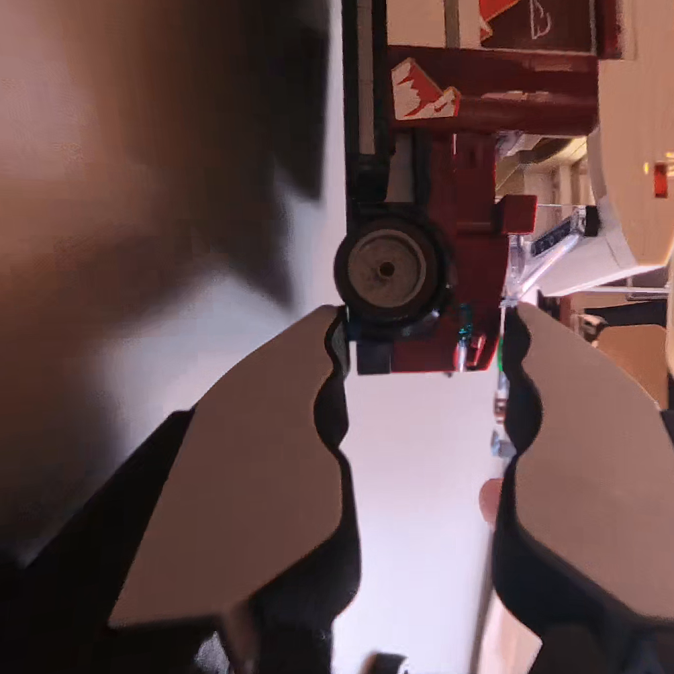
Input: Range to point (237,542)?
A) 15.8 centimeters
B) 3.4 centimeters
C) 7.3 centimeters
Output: C
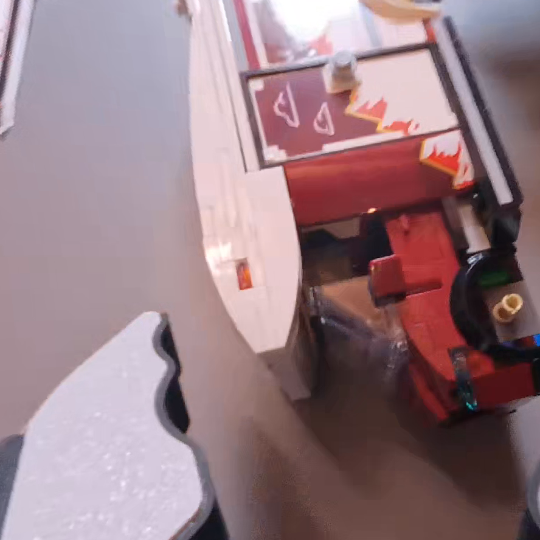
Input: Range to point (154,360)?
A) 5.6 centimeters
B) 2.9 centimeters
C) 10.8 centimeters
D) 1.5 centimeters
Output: C
